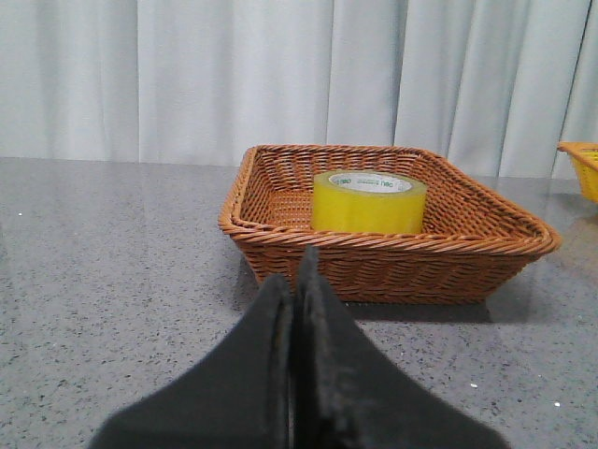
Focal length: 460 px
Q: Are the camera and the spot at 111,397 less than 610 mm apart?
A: Yes.
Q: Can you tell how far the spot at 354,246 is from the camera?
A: 296 mm.
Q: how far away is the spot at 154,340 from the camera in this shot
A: 296 mm.
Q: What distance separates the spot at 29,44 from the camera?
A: 728 mm.
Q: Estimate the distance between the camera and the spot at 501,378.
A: 273 mm.
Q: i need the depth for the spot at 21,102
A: 759 mm.
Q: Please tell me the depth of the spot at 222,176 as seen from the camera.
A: 723 mm.
